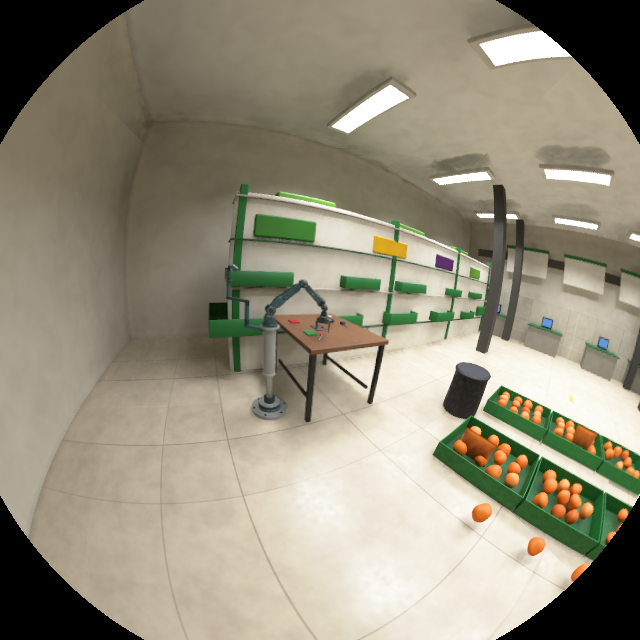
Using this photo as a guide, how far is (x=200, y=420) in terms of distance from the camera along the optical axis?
1.76 metres

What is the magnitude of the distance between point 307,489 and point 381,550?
2.252 ft

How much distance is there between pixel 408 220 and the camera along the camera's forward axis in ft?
18.31

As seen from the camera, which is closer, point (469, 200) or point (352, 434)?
point (352, 434)

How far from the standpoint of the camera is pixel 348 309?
3442 millimetres

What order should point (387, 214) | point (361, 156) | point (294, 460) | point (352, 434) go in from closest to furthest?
point (294, 460) → point (352, 434) → point (361, 156) → point (387, 214)

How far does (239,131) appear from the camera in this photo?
9.935ft

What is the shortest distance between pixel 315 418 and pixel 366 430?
0.53 m

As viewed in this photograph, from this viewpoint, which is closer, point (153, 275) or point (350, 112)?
point (350, 112)

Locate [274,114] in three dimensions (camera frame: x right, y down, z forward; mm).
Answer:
(-841, -3800, 2742)

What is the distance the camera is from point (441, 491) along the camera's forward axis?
1.14 meters

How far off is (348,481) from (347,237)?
9.900ft

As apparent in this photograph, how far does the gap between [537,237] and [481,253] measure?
259.6 cm

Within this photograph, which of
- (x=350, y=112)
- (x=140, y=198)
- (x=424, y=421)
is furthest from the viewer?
(x=140, y=198)

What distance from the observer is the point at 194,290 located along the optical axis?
3596 mm

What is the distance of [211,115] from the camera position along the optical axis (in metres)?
2.48

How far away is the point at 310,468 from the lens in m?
1.44

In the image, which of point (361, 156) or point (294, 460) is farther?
point (361, 156)

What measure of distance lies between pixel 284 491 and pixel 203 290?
3.59 m

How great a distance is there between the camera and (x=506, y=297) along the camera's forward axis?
6.14 metres

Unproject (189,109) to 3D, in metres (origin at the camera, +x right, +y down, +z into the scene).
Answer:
(-2.346, -3.783, 2.122)

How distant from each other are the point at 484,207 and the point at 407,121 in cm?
495.6

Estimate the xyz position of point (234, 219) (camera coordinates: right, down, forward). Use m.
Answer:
(-1.027, -1.207, 2.316)
